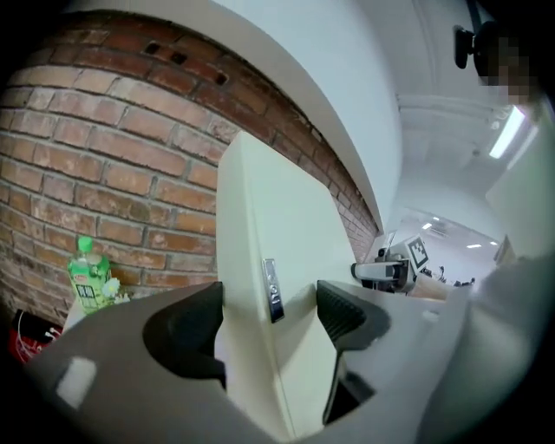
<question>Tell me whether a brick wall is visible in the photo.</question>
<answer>Yes, it is.</answer>
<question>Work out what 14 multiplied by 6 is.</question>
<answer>14 multiplied by 6 is 84.</answer>
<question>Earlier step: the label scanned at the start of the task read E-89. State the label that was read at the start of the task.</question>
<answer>The label read E-89.</answer>
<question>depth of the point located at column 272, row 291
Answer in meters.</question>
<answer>0.072</answer>
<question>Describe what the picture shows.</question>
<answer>A gripper with dark fingers is at a pale, boxy object with a shiny silver piece on its edge, with a brick wall and a green bottle on the left and a bright white room on the right.</answer>
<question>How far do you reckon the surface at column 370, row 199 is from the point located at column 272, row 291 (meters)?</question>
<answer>1.042</answer>
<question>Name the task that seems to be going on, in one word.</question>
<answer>Grasping</answer>
